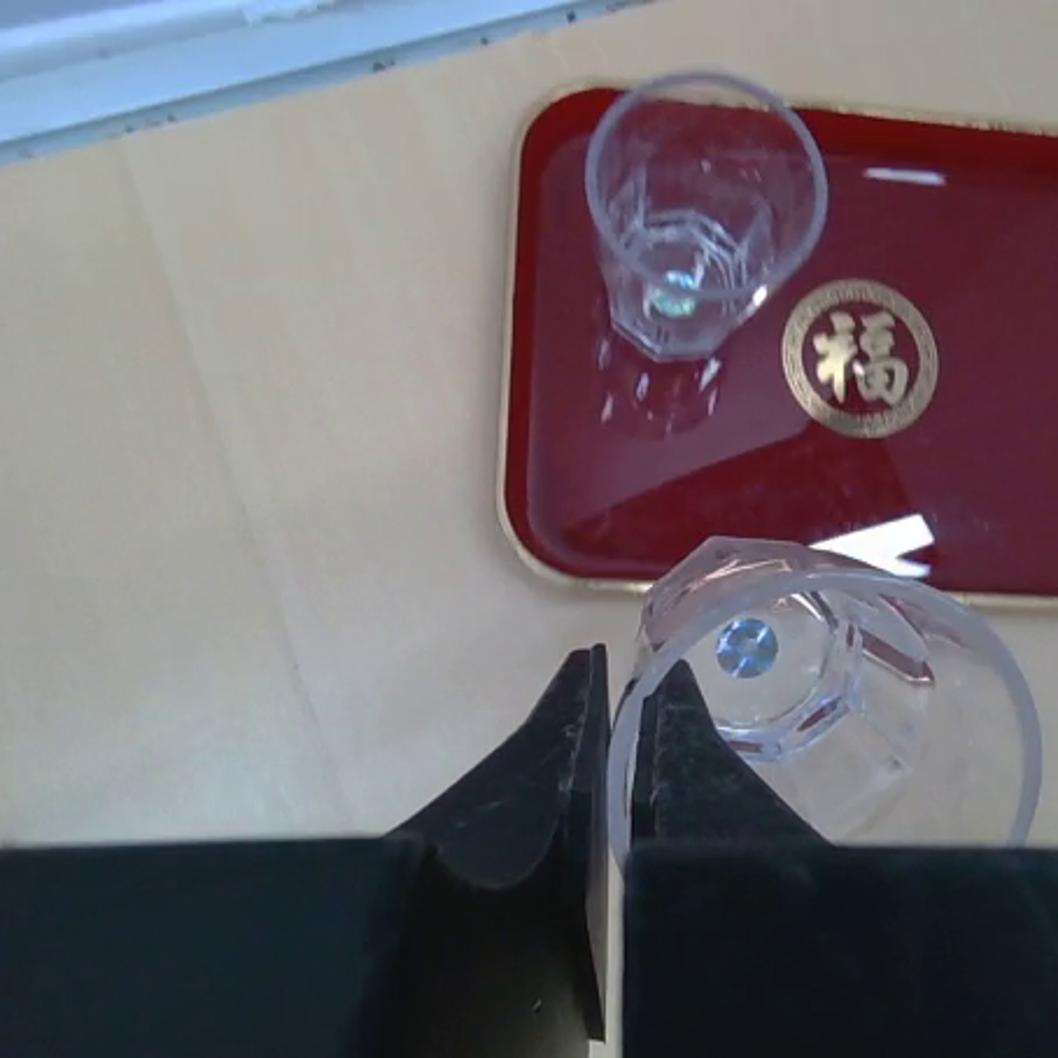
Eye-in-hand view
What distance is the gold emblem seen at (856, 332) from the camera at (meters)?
0.313 meters

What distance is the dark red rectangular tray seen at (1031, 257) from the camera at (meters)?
0.324 meters

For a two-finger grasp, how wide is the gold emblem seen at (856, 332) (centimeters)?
5.5 centimeters

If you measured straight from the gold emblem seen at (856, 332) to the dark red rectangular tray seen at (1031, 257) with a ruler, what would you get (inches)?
2.9 inches

